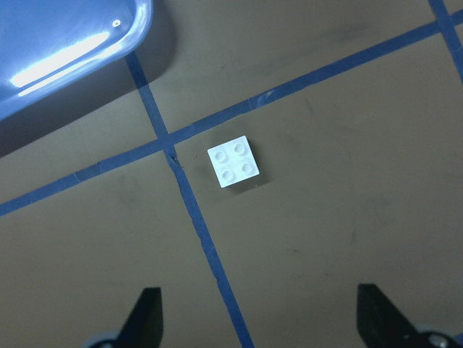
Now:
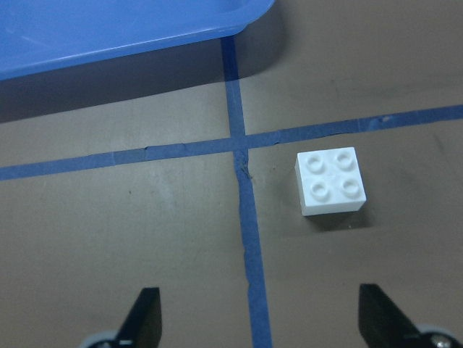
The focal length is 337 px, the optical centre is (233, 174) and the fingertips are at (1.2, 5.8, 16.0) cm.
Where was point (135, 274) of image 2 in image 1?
[128, 256]
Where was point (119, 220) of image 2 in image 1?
[101, 222]
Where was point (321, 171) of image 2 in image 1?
[226, 160]
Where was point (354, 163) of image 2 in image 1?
[247, 148]
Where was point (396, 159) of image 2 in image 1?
[280, 127]
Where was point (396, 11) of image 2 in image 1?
out of view
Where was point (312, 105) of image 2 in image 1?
[211, 95]
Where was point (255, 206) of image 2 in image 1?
[190, 187]
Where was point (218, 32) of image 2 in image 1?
[121, 52]
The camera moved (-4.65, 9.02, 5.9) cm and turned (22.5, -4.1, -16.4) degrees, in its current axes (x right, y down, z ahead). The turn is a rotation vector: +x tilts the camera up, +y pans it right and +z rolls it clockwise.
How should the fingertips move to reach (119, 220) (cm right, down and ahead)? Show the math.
In image 1: (101, 222)
Lens distortion: small
Without the rotation = (101, 222) rotated by (-22.5, 4.1, 16.4) degrees = (85, 325)
Disparity in y = 325 - 220 = 105 px
Pixels from centre = 325 - 174 = 151 px
Depth = (focal length × move down - pixels from centre × move ahead) / disparity = (337 × 9.02 - 151 × 5.9) / 105 = (3039.74 - 890.9) / 105 = 2148.84 / 105 = 20.5 cm
Right of the camera = (x - centre x) × depth / focal length = (119 - 233) × 20.5 / 337 = -6.9 cm
Down from the camera = (y - centre y) × depth / focal length = (220 - 174) × 20.5 / 337 = 2.8 cm
From the fingertips = (right, down, depth) - fingertips = (-6.9, 2.8, 20.5) - (1.2, 5.8, 16.0) = (-8.1, -3.0, 4.5) cm
Between the fingers? no
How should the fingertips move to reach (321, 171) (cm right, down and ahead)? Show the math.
In image 1: (226, 160)
Lens distortion: small
Without the rotation = (226, 160) rotated by (-22.5, 4.1, 16.4) degrees = (235, 298)
Disparity in y = 298 - 171 = 127 px
Pixels from centre = 298 - 174 = 124 px
Depth = (focal length × move down - pixels from centre × move ahead) / disparity = (337 × 9.02 - 124 × 5.9) / 127 = (3039.74 - 731.6) / 127 = 2308.14 / 127 = 18.2 cm
Right of the camera = (x - centre x) × depth / focal length = (321 - 233) × 18.2 / 337 = 4.8 cm
Down from the camera = (y - centre y) × depth / focal length = (171 - 174) × 18.2 / 337 = -0.2 cm
From the fingertips = (right, down, depth) - fingertips = (4.8, -0.2, 18.2) - (1.2, 5.8, 16.0) = (3.6, -6.0, 2.2) cm
Between the fingers? no
